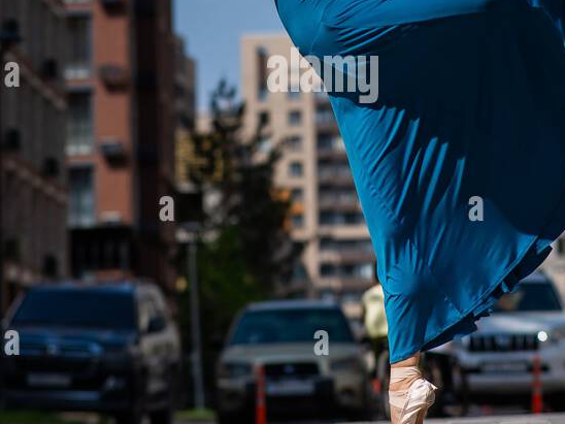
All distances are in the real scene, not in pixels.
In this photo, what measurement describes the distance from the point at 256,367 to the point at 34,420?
2666 millimetres

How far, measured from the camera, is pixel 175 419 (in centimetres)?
3777

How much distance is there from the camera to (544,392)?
80.4 feet

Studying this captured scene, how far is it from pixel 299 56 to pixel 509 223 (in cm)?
100

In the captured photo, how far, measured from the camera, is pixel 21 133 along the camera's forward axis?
2628 inches

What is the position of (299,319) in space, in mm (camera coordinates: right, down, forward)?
(204, 1278, 24999)

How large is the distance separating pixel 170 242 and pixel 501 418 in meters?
62.1

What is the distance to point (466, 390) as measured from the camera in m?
23.6

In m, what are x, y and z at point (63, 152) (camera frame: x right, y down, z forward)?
(-7.86, -2.15, 75.14)

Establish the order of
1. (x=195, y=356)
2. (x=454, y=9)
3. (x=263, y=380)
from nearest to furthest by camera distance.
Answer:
(x=454, y=9)
(x=263, y=380)
(x=195, y=356)

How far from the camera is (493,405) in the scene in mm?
25013

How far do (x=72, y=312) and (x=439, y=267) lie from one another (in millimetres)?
17629

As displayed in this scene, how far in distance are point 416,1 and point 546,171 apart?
840mm

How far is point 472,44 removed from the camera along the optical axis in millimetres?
7590

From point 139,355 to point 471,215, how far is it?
670 inches

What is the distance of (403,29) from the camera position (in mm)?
7464

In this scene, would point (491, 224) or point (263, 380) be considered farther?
point (263, 380)

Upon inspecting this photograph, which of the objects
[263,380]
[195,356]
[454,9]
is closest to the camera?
[454,9]

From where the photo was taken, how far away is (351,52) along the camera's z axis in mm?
7479

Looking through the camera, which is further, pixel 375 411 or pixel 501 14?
pixel 375 411

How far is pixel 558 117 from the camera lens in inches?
308

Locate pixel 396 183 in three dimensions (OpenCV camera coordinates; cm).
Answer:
(41, -10, 759)

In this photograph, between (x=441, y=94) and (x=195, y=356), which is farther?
(x=195, y=356)
